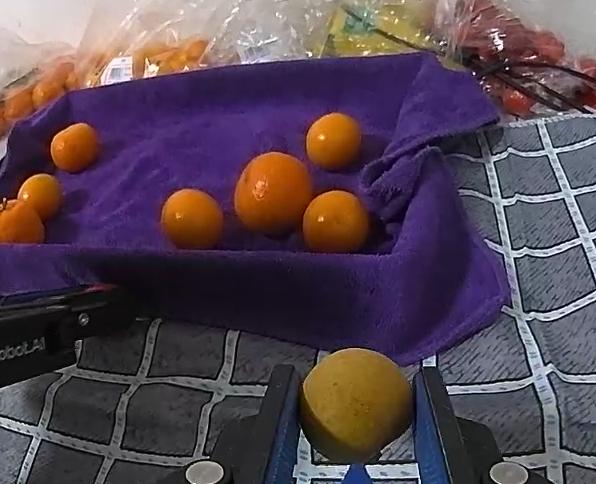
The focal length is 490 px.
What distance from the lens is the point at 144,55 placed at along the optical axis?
1.409ft

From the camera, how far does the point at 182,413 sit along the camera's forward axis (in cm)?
19.2

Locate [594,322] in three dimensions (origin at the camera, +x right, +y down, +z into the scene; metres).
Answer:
(0.119, 0.033, 0.172)

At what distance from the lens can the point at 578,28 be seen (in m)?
0.32

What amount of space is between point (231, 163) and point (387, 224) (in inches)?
5.18

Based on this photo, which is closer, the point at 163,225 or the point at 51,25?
the point at 163,225

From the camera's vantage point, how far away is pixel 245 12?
37.4 centimetres

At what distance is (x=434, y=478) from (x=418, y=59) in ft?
0.97

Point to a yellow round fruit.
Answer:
(355, 403)

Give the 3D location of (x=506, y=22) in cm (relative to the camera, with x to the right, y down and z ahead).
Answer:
(15.8, -17.5, 33.4)

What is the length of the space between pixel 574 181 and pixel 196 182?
22.7cm

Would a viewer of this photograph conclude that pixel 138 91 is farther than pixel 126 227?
Yes

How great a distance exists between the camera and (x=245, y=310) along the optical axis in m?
0.21

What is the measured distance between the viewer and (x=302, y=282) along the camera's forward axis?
19.4 cm

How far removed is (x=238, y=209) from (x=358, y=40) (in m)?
0.19

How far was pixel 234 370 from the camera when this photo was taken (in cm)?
20.5

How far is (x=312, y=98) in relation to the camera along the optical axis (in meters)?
0.35

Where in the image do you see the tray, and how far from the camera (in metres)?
(219, 271), 0.205 metres
